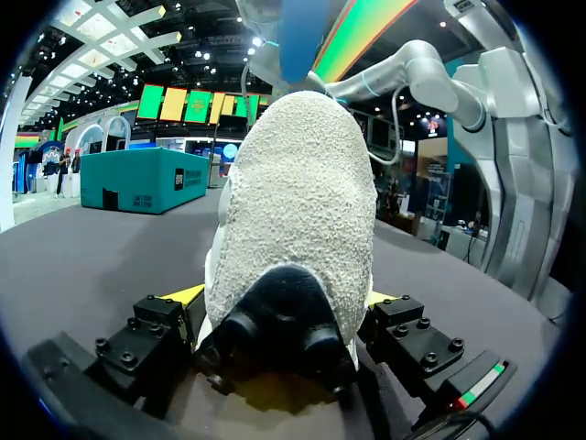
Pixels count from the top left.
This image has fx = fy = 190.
Tell me the distance from the viewpoint to point [412, 177]. No need to be exact.
Answer: 325 cm.
From the camera, how far is point [239, 68]? No need to be exact.
Answer: 458 cm.
Depth reading at point [375, 369]? No need to be exact.
Answer: 8 cm.
Looking at this photo, is point [138, 123] or point [198, 262] farther from where the picture was taken?
Answer: Point [138, 123].
Compute the depth of point [217, 63] in camera coordinates. No need to be exact.
Answer: 422 cm.
Point [170, 71] is how far from the camera? No need to be exact.
Answer: 391 cm.
What is the true 3D distance from point [198, 262] to point [138, 123]? No need to be exact.
Answer: 684 cm.
